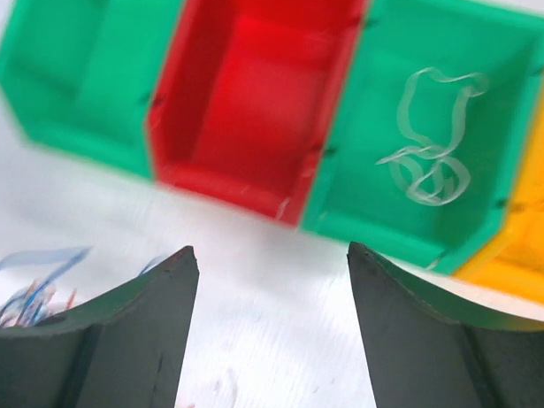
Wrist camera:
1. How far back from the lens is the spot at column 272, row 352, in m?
The depth is 0.299 m.
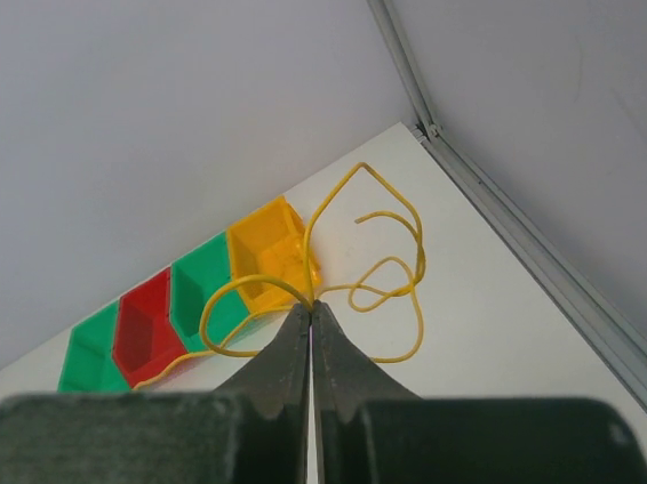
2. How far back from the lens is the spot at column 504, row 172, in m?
The depth is 0.603 m.
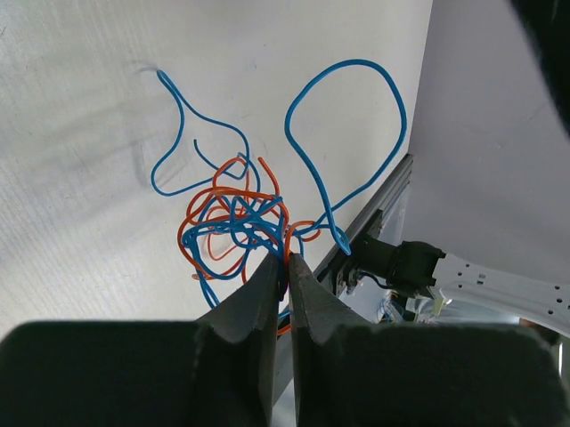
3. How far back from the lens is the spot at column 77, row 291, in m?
The depth is 0.194 m.
